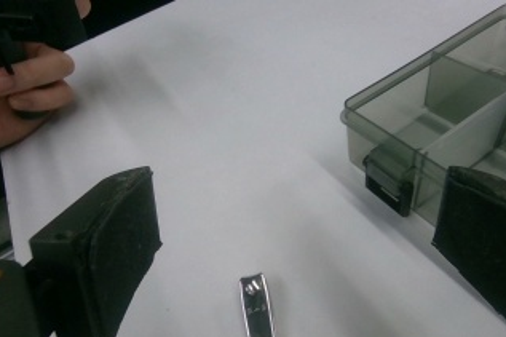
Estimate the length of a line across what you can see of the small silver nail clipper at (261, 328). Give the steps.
True size ≈ 1.1 cm
Edges: (247, 331), (272, 327)
Size in the image = sqrt((272 - 247)^2 + (331 - 327)^2) = 25 px
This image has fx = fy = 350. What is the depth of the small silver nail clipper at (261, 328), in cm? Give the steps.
Distance = focal length * true size / size in the image = 350 * 1.1 / 25 = 15.4 cm
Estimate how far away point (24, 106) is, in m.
0.272
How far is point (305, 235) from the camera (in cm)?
17.9
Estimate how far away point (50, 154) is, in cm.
27.4
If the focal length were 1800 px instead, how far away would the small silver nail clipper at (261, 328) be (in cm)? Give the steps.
Distance = focal length * true size / size in the image = 1800 * 1.1 / 25 = 79.2 cm
